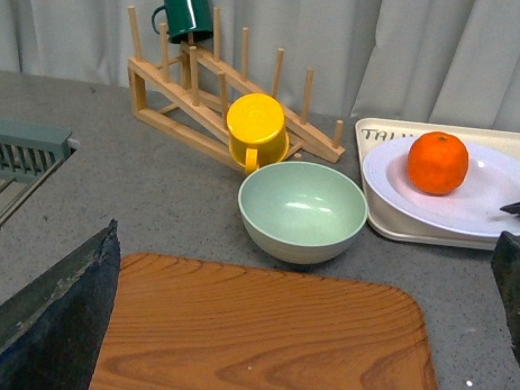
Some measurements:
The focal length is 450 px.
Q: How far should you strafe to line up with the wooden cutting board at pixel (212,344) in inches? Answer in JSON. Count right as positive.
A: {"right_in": -2.0}
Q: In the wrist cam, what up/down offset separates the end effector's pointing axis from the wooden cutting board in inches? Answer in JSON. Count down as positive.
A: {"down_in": 10.2}
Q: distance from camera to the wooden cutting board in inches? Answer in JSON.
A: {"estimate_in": 15.1}
